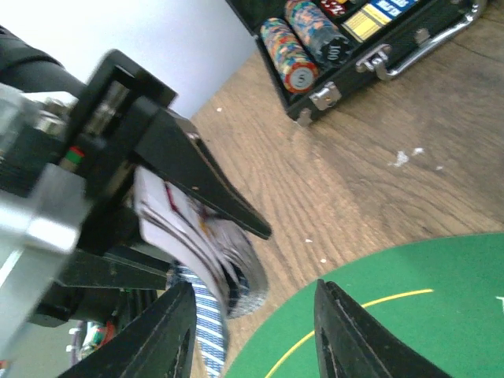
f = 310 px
Aligning with the black case at pixel (431, 23). Lateral correction? Vertical correction? [inches] Round it. Count left and up as positive.
[-7, 4]
How much approach distance remains between the fingertips and the black case at pixel (431, 23)? [inches] Round it.
10
